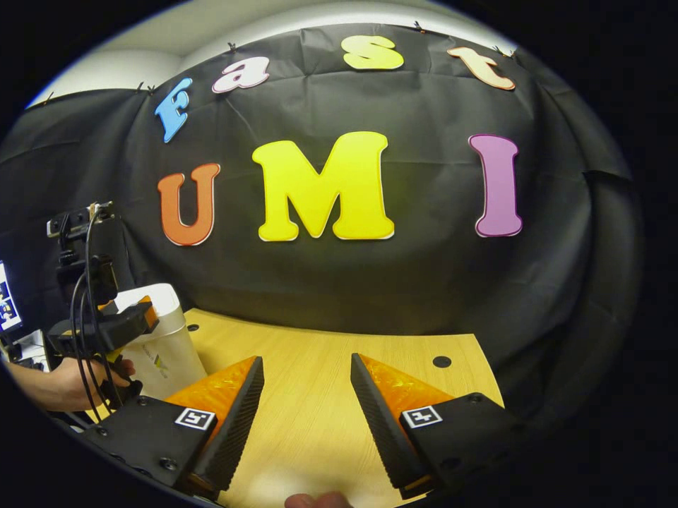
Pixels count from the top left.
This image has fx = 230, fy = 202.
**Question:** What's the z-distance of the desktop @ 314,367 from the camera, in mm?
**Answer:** 514 millimetres

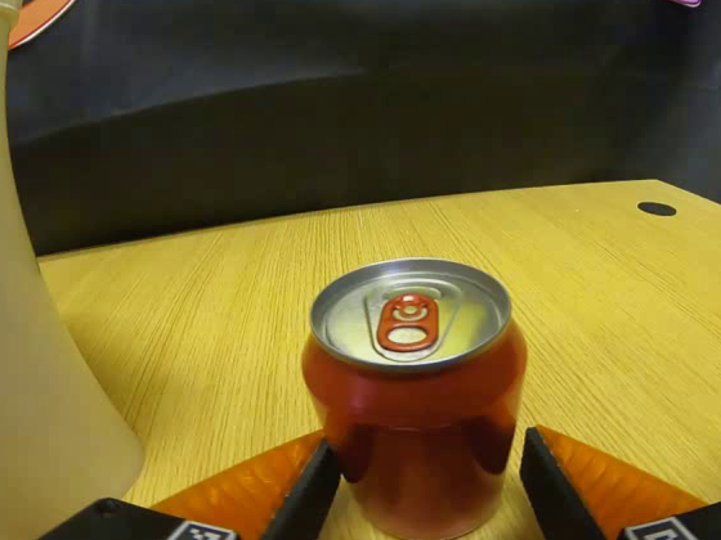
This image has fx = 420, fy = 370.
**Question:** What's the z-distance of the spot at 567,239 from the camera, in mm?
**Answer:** 355 millimetres

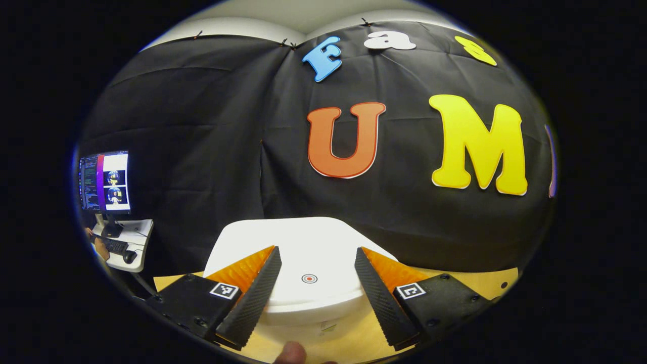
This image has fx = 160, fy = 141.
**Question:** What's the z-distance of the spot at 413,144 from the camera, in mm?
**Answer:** 379 millimetres

